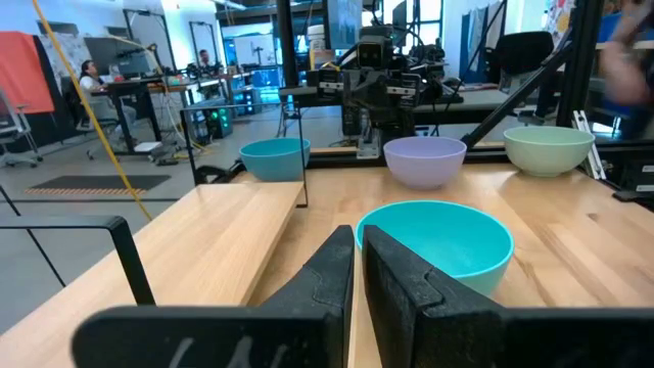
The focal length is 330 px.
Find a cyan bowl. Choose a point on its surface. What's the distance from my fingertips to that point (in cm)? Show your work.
Where the fingertips would meet: at (360, 245), depth ≈ 11.0 cm
Cyan bowl: at (271, 156), depth ≈ 63.3 cm
Forward = object depth - fingertip depth = 63.3 - 11.0 = 52.3 cm
Right of the fingertips ≈ -12.2 cm
Down from the fingertips ≈ -7.8 cm
Straight-line distance = sqrt(forward^2 + right^2 + down^2) = sqrt(52.3^2 + (-12.2)^2 + (-7.8)^2) = 54.3 cm
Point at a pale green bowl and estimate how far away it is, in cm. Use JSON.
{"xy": [548, 149], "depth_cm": 59.3}
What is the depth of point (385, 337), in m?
0.080
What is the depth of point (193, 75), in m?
4.040
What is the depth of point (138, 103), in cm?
396.2
